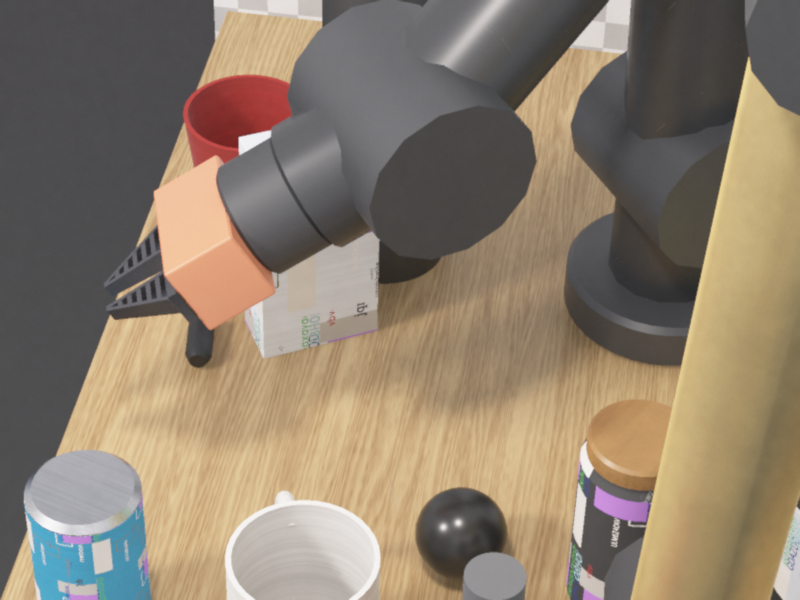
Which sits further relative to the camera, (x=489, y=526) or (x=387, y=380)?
(x=387, y=380)

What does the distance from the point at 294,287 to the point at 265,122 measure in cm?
16.1

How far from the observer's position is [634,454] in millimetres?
1245

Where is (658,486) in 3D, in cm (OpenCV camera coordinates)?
(12.5, 9.0, 106.7)

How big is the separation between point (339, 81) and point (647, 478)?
0.931 feet

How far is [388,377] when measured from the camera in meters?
1.486

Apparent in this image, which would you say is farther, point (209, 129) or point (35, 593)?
point (209, 129)

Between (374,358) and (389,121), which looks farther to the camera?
(374,358)

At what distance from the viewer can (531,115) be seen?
67.27 inches

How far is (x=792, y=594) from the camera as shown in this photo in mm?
1286

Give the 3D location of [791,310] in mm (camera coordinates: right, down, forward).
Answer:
(167, 4, 943)

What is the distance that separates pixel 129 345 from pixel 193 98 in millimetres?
178

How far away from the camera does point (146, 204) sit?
9.713 ft

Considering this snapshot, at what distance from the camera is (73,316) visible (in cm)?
279.1

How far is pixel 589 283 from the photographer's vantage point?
150.9 centimetres

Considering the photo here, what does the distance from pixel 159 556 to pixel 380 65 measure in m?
0.344

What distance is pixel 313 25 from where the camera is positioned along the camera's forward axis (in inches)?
70.60
